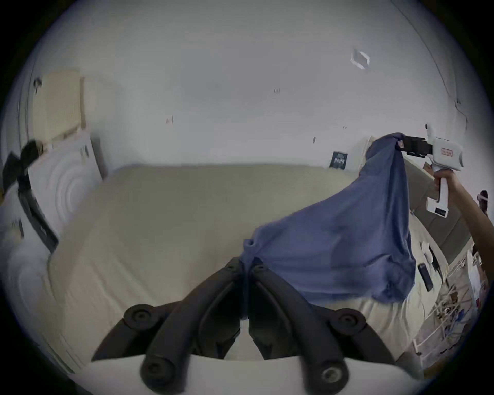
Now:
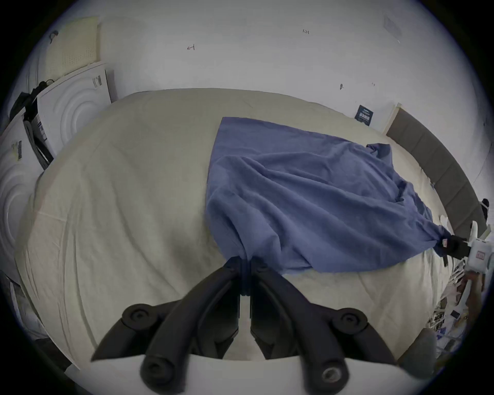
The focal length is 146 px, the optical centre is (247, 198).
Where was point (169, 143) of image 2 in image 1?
[173, 270]
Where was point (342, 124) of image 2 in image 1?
[317, 189]
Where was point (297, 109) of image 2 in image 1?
[274, 188]
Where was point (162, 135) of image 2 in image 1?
[165, 259]
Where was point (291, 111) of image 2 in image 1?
[268, 196]
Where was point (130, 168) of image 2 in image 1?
[151, 294]
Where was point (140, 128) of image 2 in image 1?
[142, 244]
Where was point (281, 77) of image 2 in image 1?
[257, 145]
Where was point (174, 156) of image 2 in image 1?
[182, 286]
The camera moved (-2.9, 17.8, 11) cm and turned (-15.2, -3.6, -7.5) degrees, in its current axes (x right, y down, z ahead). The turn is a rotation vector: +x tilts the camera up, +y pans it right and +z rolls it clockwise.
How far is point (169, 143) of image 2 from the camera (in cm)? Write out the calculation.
In image 1: (173, 270)
Lens distortion: too large to triangulate
Depth ≈ 24.9 cm
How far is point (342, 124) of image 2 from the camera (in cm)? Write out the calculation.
In image 1: (317, 189)
Lens distortion: too large to triangulate
Depth ≈ 53.9 cm
